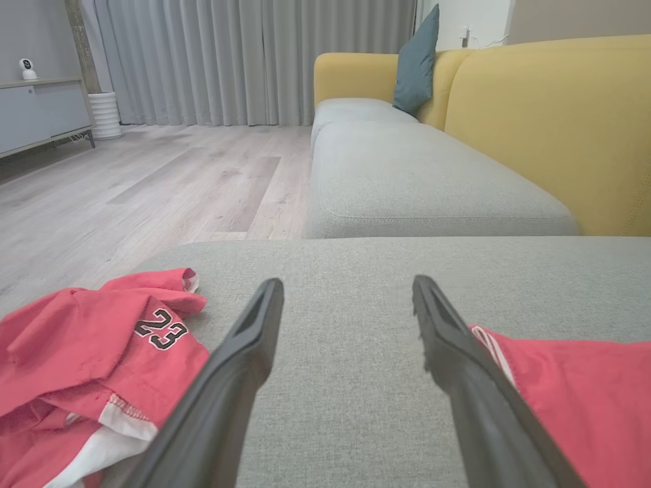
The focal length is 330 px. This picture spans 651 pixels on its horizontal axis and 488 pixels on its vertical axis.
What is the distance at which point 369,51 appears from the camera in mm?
3411

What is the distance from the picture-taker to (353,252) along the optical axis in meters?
0.434

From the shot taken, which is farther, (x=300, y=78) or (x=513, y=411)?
(x=300, y=78)

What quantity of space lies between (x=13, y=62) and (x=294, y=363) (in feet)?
10.636

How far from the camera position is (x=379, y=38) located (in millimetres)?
3354

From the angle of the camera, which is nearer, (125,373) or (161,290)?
(125,373)

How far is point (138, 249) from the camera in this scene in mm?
1226

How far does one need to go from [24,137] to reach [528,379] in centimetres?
276.6

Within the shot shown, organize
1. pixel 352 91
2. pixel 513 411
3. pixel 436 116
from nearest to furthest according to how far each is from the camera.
pixel 513 411 → pixel 436 116 → pixel 352 91

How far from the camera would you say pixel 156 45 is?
3.344 metres

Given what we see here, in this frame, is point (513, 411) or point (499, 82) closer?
point (513, 411)

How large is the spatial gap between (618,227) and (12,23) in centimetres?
352.4

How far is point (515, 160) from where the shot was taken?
0.952m

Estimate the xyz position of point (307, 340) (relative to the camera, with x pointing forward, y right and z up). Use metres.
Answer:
(0.283, -0.015, -0.083)

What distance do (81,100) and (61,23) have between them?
793mm

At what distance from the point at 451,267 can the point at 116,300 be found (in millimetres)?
334

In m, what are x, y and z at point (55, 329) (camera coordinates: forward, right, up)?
(0.236, -0.190, -0.060)

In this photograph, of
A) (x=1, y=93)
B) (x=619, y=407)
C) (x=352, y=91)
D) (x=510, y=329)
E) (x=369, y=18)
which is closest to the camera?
(x=619, y=407)

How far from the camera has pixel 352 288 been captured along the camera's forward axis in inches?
13.73

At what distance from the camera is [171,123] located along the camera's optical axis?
3680mm

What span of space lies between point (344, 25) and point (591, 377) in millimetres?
3816

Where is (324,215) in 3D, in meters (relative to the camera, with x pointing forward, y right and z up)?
(0.672, -0.001, 0.056)

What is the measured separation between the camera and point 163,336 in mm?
259
